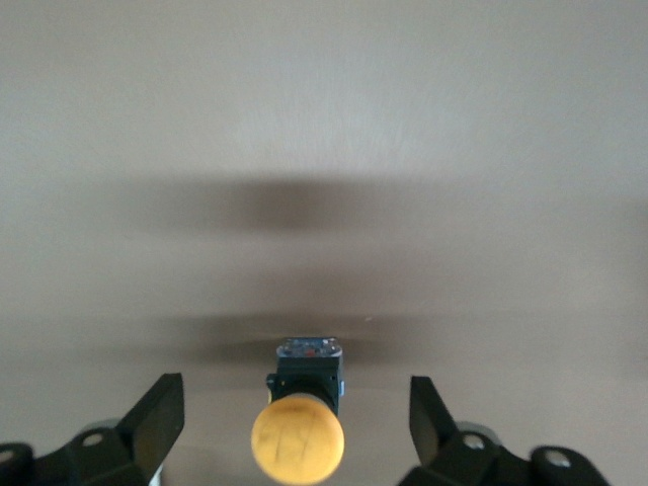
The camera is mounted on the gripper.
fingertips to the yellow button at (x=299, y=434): 0.018 meters
